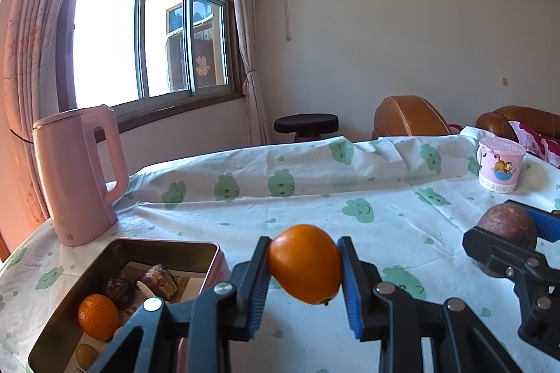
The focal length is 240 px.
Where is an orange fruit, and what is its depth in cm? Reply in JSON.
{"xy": [303, 256], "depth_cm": 9.7}
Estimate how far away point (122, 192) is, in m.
0.315
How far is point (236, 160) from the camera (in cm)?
40.2
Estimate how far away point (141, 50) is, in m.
1.017
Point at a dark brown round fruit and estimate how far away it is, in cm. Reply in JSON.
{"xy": [504, 219], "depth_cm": 9.7}
